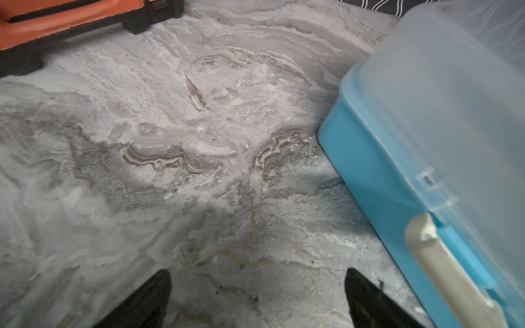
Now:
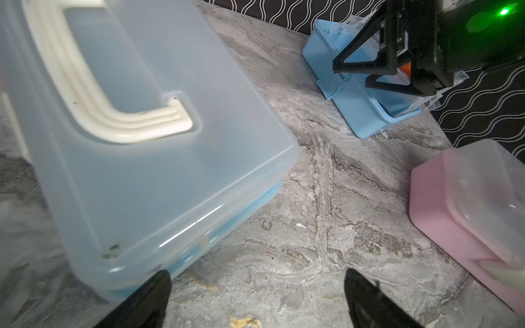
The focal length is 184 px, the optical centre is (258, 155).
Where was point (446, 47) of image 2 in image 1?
out of view
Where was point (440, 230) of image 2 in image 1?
out of view
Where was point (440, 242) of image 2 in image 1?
out of view
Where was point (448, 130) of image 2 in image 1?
out of view
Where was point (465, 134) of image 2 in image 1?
out of view
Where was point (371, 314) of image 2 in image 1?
on the gripper
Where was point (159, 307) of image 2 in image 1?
on the gripper
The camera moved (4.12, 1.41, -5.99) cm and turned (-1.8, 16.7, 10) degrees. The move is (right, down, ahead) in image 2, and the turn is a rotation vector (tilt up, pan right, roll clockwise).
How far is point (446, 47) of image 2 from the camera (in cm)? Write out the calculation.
Same point in image 1: out of view, so can't triangulate
Depth ≈ 17.8 cm
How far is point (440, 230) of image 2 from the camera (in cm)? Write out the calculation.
Same point in image 1: out of view, so can't triangulate
Depth ≈ 29.4 cm
